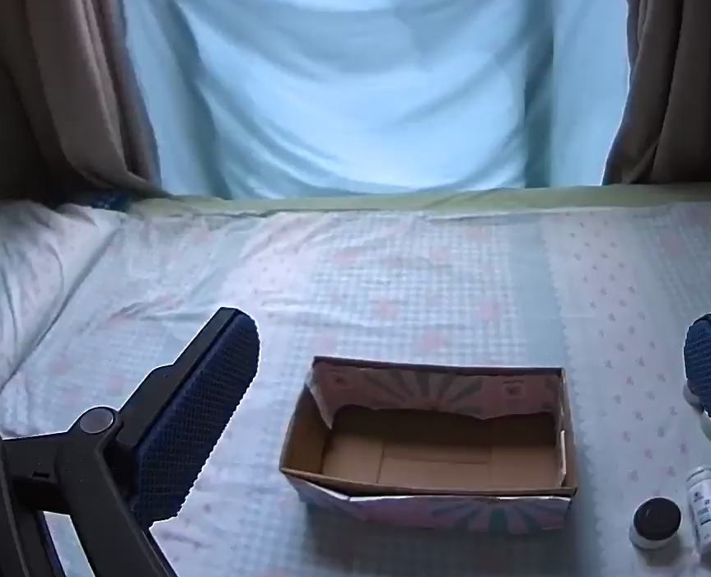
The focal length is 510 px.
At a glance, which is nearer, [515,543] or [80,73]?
[515,543]

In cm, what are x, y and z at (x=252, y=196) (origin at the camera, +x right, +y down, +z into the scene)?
(-29.6, -24.8, 140.5)

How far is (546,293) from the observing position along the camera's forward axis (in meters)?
0.80

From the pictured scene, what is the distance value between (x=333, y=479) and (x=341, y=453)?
0.435 ft

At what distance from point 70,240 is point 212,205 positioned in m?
0.38

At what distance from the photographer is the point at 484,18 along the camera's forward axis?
95.6 cm

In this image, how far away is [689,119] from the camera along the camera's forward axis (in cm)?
81.2

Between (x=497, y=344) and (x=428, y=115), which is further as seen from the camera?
(x=428, y=115)

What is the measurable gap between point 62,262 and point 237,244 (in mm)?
434

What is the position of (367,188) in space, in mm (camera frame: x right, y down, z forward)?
(28, -254, 1284)

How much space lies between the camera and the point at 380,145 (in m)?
1.20

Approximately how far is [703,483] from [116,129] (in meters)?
1.45

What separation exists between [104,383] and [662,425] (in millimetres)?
876

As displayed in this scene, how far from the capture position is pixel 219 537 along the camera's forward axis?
1.928ft

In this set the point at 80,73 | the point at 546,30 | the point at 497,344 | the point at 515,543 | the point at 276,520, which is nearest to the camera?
the point at 515,543

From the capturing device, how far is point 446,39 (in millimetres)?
1007

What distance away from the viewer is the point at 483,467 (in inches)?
23.76

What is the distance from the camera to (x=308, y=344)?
0.82 m

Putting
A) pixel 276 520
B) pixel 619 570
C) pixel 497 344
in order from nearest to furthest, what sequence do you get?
pixel 619 570 < pixel 276 520 < pixel 497 344

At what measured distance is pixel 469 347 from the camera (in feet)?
2.47

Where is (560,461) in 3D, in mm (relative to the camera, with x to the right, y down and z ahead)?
(234, 223, 562)

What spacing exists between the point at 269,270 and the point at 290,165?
42.2cm

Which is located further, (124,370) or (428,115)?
(428,115)
